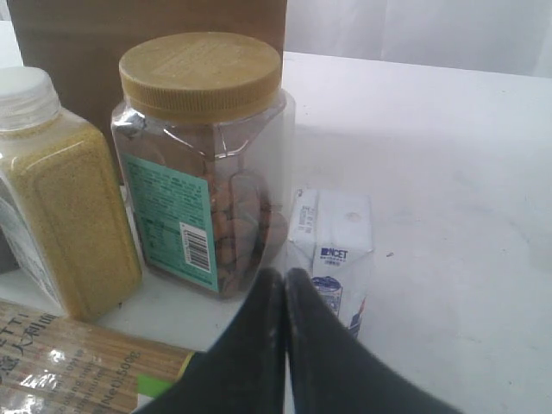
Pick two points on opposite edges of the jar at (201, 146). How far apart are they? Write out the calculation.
True size: about 17.5 cm
Opposite edges: (194, 283), (207, 32)
Size in pixels = sqrt((207 - 194)^2 + (283 - 32)^2) = 251 px
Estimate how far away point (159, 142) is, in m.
0.25
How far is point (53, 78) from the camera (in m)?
0.33
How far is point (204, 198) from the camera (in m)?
0.25
